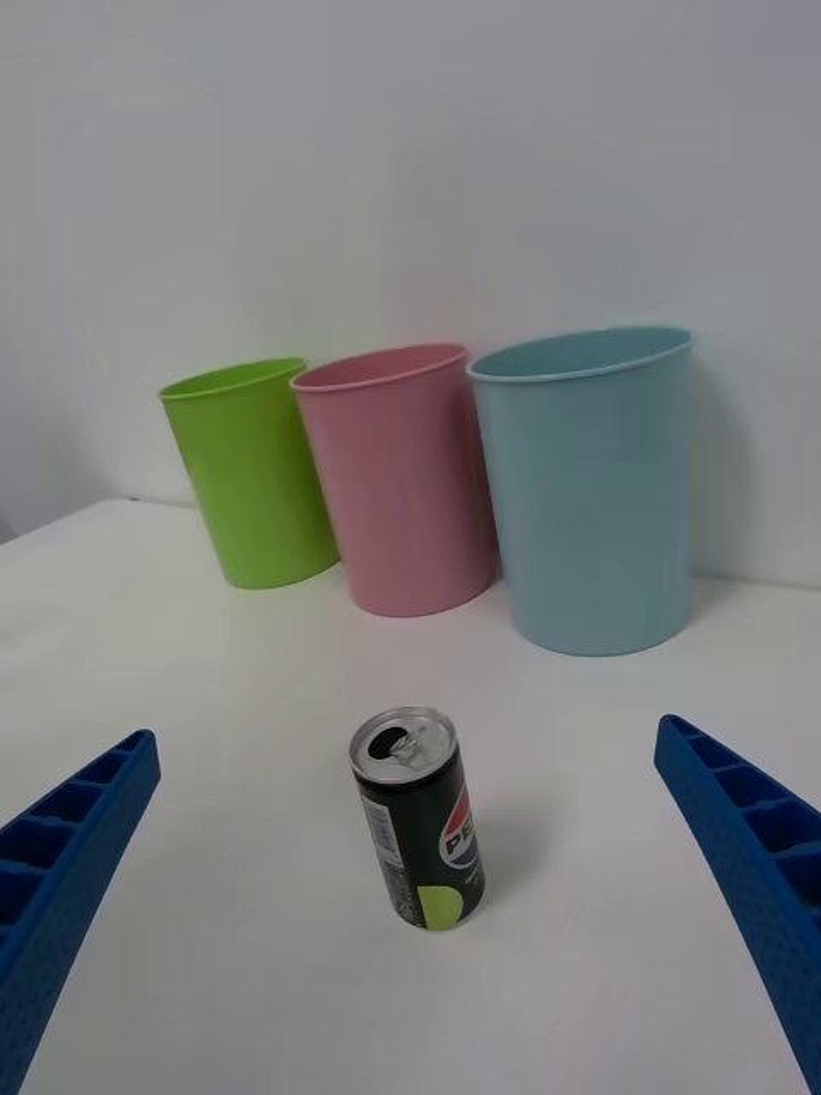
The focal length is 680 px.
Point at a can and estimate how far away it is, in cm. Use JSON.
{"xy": [419, 816], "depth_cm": 30.6}
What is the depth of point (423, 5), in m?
0.530
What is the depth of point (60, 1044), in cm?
31.9
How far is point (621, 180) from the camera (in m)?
0.503
